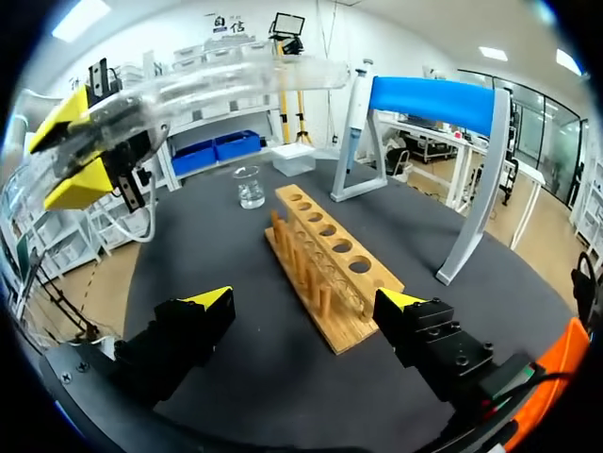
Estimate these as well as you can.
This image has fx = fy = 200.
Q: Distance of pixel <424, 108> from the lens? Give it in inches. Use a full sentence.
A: From where the picture was taken, pixel <424, 108> is about 8.6 inches away.
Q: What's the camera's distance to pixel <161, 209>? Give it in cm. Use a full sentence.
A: Pixel <161, 209> has a depth from the camera of 50.8 centimeters.
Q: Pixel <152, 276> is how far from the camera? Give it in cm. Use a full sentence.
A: Pixel <152, 276> appears at a camera distance of 28.2 centimeters.
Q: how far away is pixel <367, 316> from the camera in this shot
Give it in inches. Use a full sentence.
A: Measured from the camera, pixel <367, 316> is 7.2 inches away.
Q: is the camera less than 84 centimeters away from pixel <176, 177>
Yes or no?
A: No
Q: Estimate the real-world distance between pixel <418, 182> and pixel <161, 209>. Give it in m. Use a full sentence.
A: distance from pixel <418, 182> to pixel <161, 209> is roughly 2.593 meters
